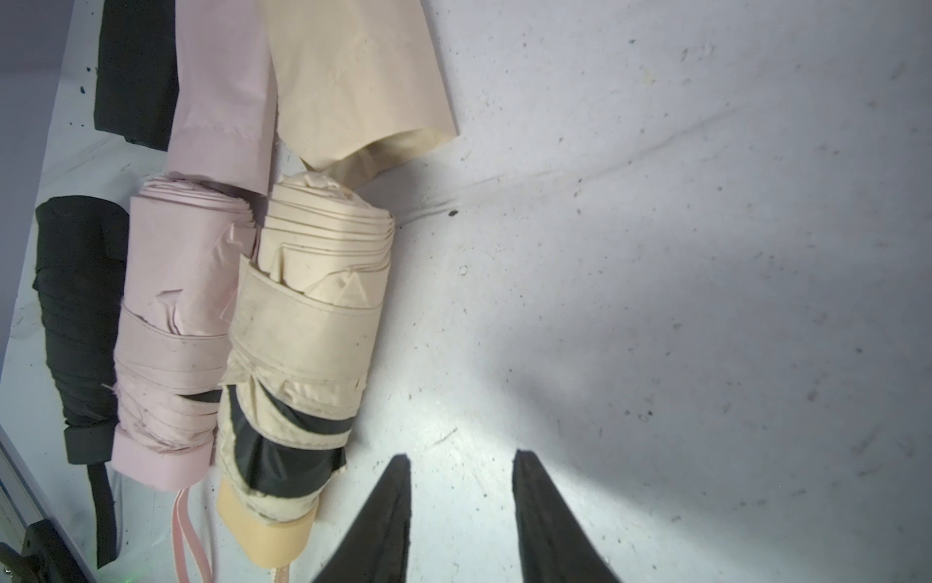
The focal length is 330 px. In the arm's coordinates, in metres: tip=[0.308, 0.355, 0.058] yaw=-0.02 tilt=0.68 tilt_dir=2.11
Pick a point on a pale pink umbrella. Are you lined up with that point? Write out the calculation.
Pale pink umbrella: at (171, 303)
Spot straight below the gripper: (500, 432)
Offset right in the picture ~ -0.156 m
Offset up in the picture ~ 0.048 m
Picture right, in the arm's axes = (cos(yaw), sin(yaw)) = (cos(-0.02), sin(-0.02)) = (1.000, -0.020)
Picture up, in the arm's axes = (-sin(yaw), cos(yaw)) = (0.020, 1.000)
Move = offset right * picture right + offset up * picture up = -0.156 * (1.000, -0.020) + 0.048 * (0.020, 1.000) = (-0.155, 0.051) m
Target = tip + move = (0.308, 0.355) + (-0.155, 0.051) = (0.153, 0.406) m
Length of the move = sqrt((-0.155)**2 + 0.051**2) = 0.163 m
Lined up (within 0.02 m)? 0.163 >= 0.02, so no
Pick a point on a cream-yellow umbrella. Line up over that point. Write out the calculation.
Cream-yellow umbrella: at (313, 313)
Spot straight below the gripper: (500, 432)
Offset right in the picture ~ -0.060 m
Offset up in the picture ~ 0.044 m
Picture right, in the arm's axes = (cos(yaw), sin(yaw)) = (cos(-0.02), sin(-0.02)) = (1.000, -0.020)
Picture up, in the arm's axes = (-sin(yaw), cos(yaw)) = (0.020, 1.000)
Move = offset right * picture right + offset up * picture up = -0.060 * (1.000, -0.020) + 0.044 * (0.020, 1.000) = (-0.059, 0.045) m
Target = tip + move = (0.308, 0.355) + (-0.059, 0.045) = (0.249, 0.400) m
Length of the move = sqrt((-0.059)**2 + 0.045**2) = 0.074 m
Lined up already (within 0.02 m)? 0.074 >= 0.02, so no
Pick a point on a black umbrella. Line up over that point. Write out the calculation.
Black umbrella: at (74, 313)
Spot straight below the gripper: (500, 432)
Offset right in the picture ~ -0.271 m
Offset up in the picture ~ 0.044 m
Picture right, in the arm's axes = (cos(yaw), sin(yaw)) = (cos(-0.02), sin(-0.02)) = (1.000, -0.020)
Picture up, in the arm's axes = (-sin(yaw), cos(yaw)) = (0.020, 1.000)
Move = offset right * picture right + offset up * picture up = -0.271 * (1.000, -0.020) + 0.044 * (0.020, 1.000) = (-0.270, 0.049) m
Target = tip + move = (0.308, 0.355) + (-0.270, 0.049) = (0.038, 0.404) m
Length of the move = sqrt((-0.270)**2 + 0.049**2) = 0.274 m
Lined up already (within 0.02 m)? 0.274 >= 0.02, so no
